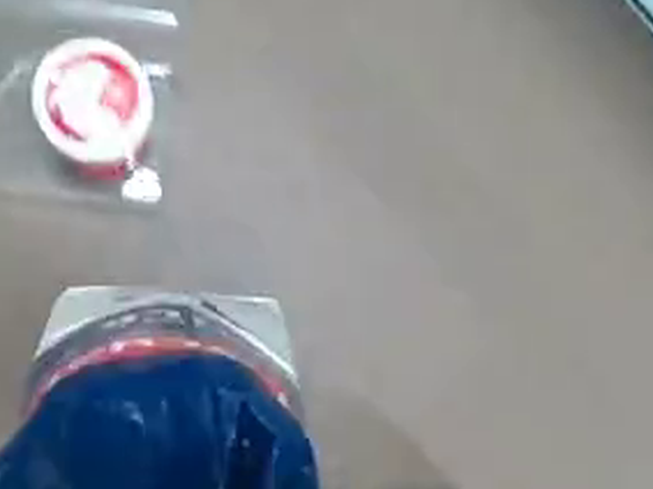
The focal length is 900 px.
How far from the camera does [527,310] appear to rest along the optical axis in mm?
574

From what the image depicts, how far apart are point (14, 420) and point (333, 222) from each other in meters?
0.226

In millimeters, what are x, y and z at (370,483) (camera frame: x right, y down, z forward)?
(26, 149, 554)

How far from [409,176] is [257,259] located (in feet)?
0.347

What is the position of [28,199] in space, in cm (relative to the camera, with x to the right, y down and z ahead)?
(-17.6, -2.7, 51.1)

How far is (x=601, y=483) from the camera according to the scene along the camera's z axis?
58.4 cm

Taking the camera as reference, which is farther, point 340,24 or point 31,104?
point 340,24

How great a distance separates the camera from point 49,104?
1.330 feet

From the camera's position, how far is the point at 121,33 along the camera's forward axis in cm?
52.3

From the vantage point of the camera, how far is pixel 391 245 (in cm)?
55.6

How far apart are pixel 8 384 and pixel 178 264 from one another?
0.125m

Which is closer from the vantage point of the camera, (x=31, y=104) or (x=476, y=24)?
(x=31, y=104)

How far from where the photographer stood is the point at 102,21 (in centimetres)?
52.1

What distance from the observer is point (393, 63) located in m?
0.556

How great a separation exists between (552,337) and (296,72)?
0.228 meters

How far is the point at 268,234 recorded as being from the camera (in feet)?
1.775

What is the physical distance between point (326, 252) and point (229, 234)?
0.197ft

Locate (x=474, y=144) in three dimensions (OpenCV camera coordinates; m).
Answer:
(0.088, -0.060, 0.566)

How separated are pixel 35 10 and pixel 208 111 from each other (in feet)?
0.384

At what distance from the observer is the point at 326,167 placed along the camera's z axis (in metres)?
0.548
